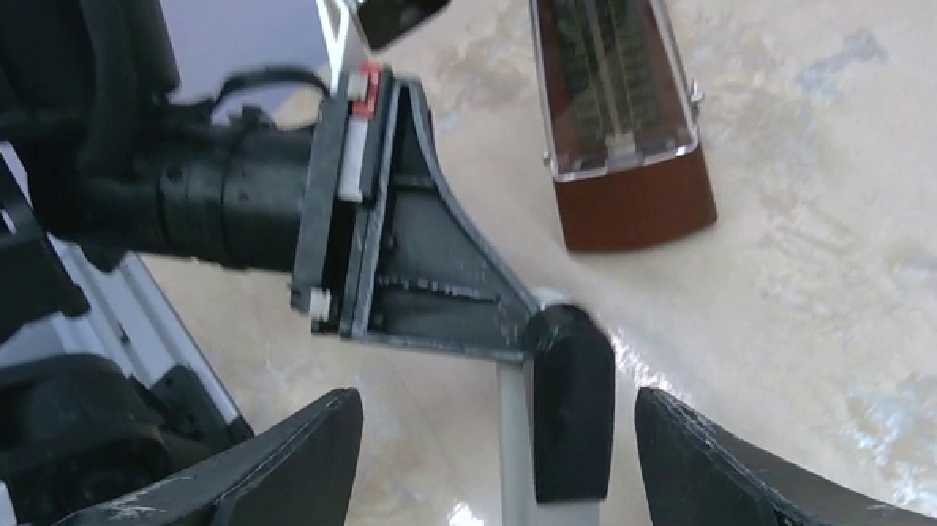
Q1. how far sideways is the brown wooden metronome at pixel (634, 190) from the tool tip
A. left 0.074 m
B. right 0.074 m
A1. B.

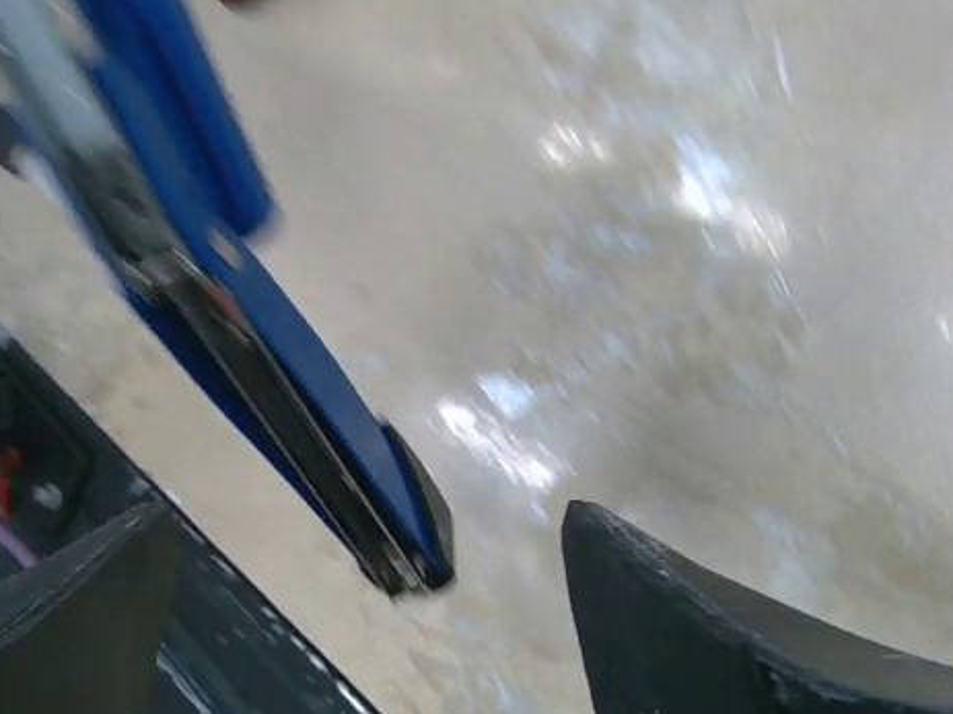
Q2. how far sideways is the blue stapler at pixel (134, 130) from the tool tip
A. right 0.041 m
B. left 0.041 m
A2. B.

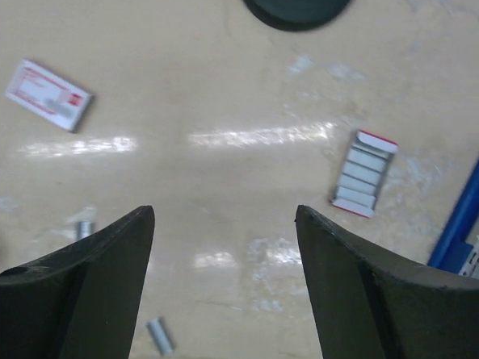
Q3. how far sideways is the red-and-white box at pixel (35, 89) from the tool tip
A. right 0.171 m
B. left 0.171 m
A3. B.

